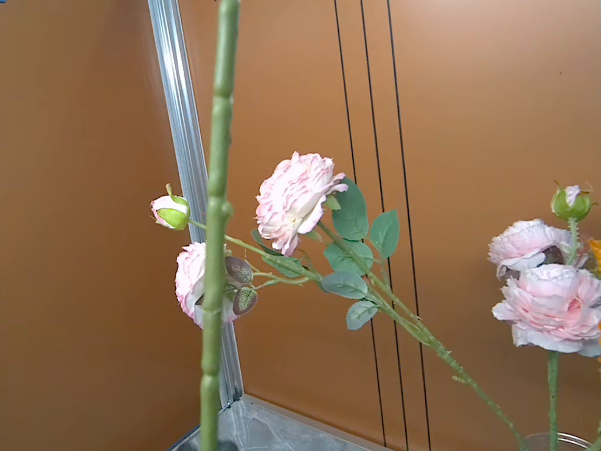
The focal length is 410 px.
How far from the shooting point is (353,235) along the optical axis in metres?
0.354

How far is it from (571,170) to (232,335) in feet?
2.104

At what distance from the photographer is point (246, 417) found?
2.649ft

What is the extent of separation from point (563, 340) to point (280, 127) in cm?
48.0

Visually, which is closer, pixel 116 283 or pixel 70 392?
pixel 70 392

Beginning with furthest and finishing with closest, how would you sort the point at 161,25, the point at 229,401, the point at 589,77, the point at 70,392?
the point at 229,401 → the point at 161,25 → the point at 70,392 → the point at 589,77

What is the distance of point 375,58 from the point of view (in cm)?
60.9

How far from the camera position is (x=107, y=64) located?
0.678 metres

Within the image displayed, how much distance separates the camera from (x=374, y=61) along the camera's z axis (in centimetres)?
61.2

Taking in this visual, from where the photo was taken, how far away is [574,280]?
38.1cm

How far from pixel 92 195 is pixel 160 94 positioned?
0.810 feet

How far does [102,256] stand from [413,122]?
1.746ft

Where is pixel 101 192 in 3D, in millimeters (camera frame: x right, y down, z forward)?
(-354, -56, 669)

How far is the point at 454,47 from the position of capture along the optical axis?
1.837 ft

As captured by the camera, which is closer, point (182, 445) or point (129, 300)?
point (129, 300)

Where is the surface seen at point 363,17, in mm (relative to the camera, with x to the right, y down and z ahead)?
(78, -270, 605)

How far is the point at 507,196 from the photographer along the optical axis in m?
0.571

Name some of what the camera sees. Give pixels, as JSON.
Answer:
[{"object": "stem", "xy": [219, 193]}]
